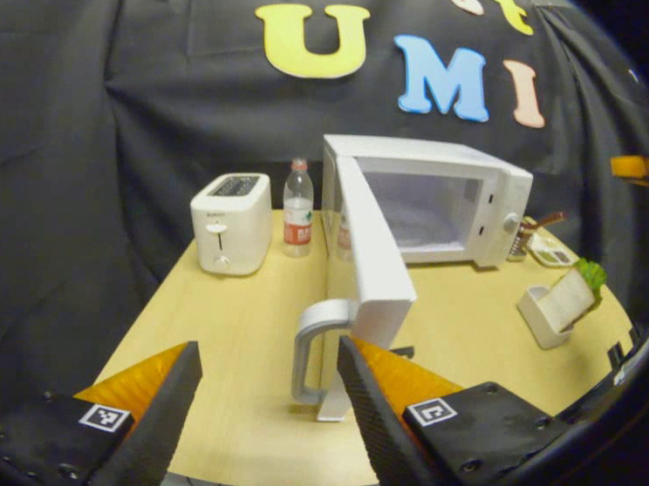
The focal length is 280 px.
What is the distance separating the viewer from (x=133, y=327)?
36.4 cm

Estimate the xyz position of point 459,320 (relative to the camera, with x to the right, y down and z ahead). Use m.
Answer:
(0.263, 0.168, 0.471)

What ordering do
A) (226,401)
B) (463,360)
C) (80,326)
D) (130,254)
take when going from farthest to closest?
(130,254)
(80,326)
(463,360)
(226,401)

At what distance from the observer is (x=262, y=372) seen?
34.7 cm

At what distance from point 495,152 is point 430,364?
910 millimetres

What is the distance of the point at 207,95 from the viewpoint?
0.651 metres

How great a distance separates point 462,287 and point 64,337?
3.520 ft

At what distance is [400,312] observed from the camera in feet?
0.475

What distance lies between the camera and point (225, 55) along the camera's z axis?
1.947 ft

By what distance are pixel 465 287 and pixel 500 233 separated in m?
0.166

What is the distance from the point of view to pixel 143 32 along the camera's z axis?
0.491 m

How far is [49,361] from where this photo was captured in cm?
42.7

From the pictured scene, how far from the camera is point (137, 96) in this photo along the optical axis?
0.611 meters

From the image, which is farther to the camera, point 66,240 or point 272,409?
point 66,240

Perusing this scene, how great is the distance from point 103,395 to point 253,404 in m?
0.284

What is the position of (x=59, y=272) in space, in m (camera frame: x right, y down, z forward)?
(-0.717, 0.112, 0.508)

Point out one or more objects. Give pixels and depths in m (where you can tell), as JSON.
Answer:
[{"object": "water bottle", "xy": [298, 208]}, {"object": "wooden table", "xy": [232, 395], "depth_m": 0.302}, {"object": "white microwave", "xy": [498, 191], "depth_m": 0.525}, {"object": "curved handle", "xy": [302, 355]}, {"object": "white toaster", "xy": [232, 221], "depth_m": 0.467}]

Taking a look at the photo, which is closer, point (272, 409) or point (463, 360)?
point (272, 409)
